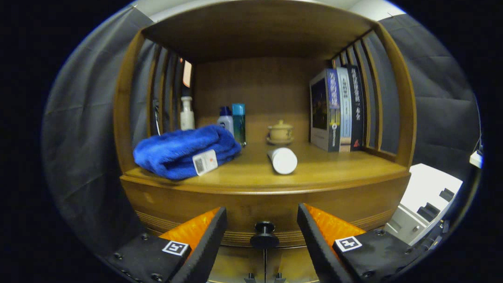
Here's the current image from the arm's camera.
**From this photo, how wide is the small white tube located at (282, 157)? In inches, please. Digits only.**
1.5

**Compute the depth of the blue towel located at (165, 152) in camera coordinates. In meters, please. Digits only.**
0.188

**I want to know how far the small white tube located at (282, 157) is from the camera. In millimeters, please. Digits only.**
235

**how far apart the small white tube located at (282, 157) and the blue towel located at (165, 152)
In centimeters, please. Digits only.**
17.8

